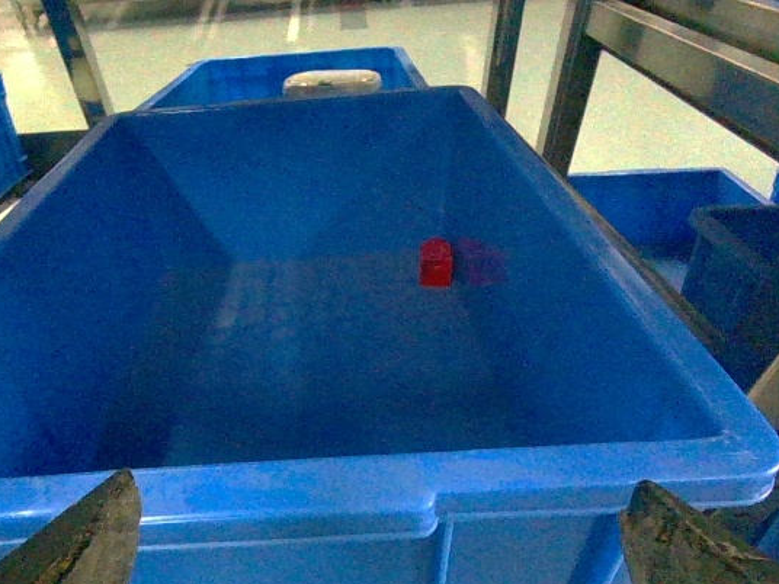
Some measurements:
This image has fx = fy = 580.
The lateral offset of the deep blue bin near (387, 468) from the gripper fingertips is 0.9cm right.
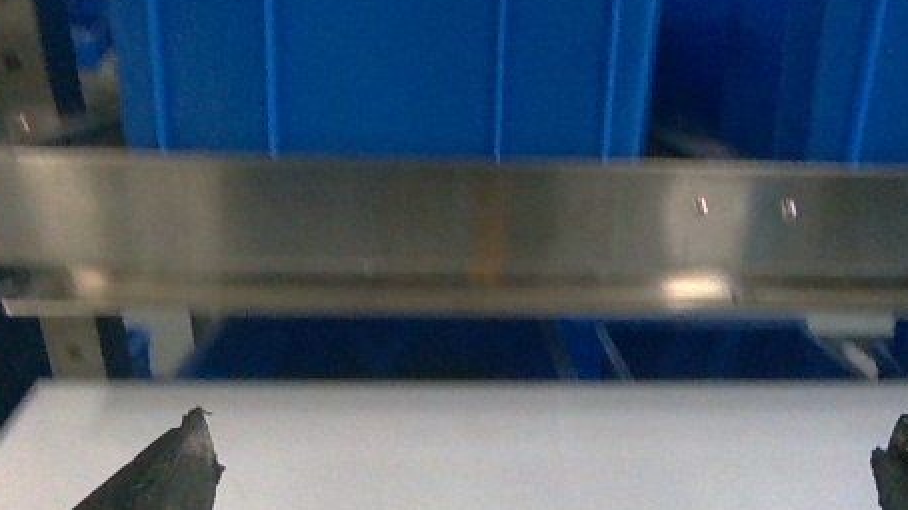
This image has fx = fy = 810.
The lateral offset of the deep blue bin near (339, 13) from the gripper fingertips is 8.0cm left.
